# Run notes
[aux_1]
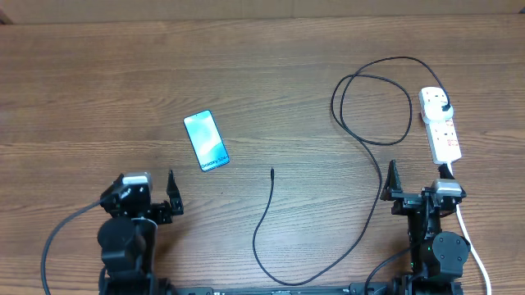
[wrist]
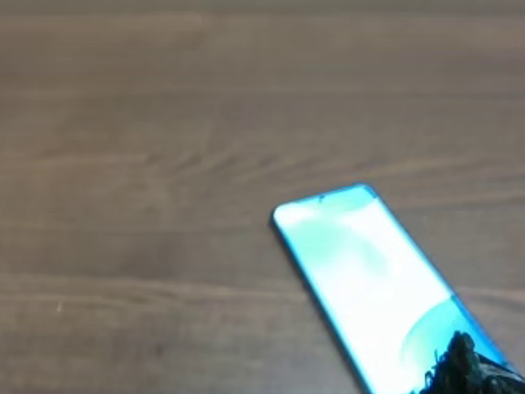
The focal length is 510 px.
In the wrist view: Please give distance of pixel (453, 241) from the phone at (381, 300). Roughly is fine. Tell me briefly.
From pixel (453, 241) to the phone at (381, 300) it is 78 mm.
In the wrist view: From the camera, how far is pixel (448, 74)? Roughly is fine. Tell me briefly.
Judging by eye, pixel (448, 74) is 490 mm from the camera.
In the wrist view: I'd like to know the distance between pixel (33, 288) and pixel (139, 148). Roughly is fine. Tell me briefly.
The Euclidean distance from pixel (33, 288) to pixel (139, 148) measures 144 mm.
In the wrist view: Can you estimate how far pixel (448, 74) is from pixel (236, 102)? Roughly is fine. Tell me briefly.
Going straight from pixel (236, 102) to pixel (448, 74) covers 201 mm.
